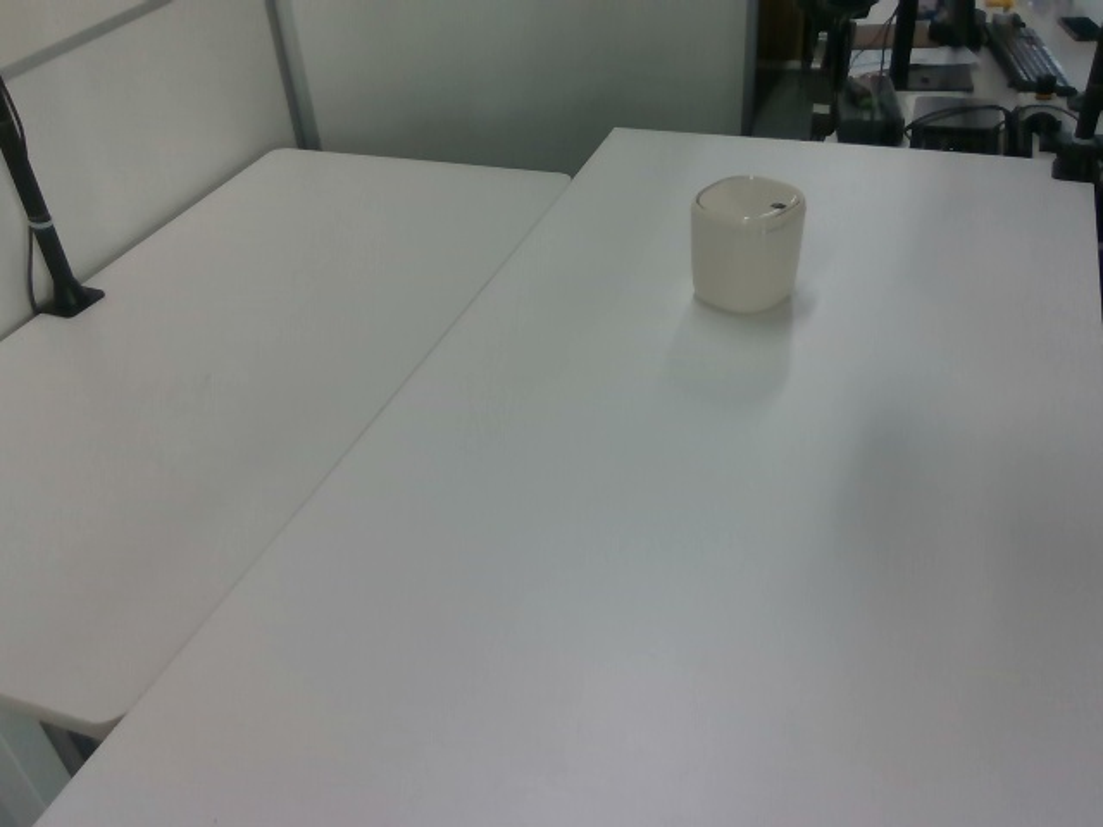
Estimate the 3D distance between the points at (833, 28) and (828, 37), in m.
0.009
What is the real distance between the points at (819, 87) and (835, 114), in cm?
6.5
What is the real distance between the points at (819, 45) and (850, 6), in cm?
4.2
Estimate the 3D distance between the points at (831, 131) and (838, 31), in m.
0.107
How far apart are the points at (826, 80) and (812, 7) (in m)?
0.065
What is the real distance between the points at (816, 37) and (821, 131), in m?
0.107
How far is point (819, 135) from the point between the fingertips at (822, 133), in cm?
0.8
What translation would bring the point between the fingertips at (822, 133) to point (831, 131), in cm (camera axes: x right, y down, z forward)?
0.5, 0.2, -1.2
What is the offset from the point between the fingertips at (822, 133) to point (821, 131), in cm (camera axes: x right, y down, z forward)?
-0.6, 0.2, -1.5
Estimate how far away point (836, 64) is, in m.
0.992
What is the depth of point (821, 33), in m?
0.962
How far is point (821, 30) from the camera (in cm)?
95.9
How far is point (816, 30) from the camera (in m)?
0.961
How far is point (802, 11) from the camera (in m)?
0.963
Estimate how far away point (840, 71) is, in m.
0.996
